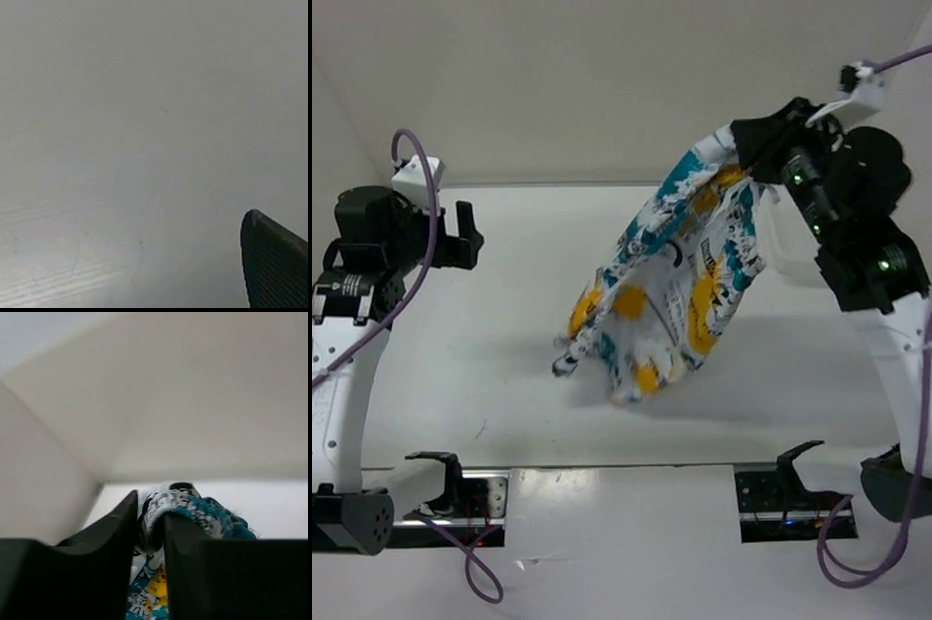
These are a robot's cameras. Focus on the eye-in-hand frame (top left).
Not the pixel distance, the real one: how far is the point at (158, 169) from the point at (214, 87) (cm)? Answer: roughly 9.2 cm
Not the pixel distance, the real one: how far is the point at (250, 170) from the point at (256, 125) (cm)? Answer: roughly 4.2 cm
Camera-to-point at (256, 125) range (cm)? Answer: roughly 49.1 cm
